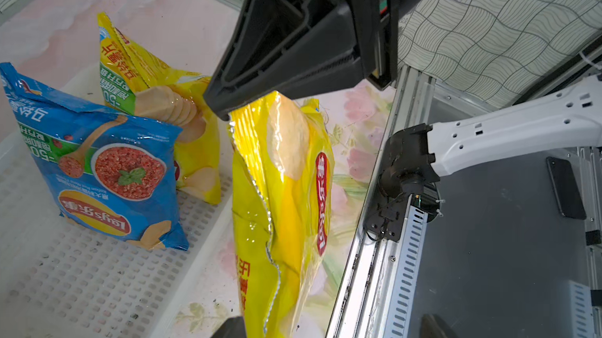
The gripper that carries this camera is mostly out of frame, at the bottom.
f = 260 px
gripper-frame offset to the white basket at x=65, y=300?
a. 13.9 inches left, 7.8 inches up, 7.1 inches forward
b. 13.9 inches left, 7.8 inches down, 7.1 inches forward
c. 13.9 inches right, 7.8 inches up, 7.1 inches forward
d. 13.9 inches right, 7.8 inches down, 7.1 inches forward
b.
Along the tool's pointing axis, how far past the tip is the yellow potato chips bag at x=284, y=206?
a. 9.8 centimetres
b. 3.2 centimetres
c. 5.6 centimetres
c.
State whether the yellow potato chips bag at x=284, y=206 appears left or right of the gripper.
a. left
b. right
a.
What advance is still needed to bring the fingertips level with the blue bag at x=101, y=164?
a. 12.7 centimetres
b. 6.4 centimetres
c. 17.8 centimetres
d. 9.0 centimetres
c.
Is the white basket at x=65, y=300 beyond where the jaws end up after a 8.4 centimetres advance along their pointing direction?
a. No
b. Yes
b.
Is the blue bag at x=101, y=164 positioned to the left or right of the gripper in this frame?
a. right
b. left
b.
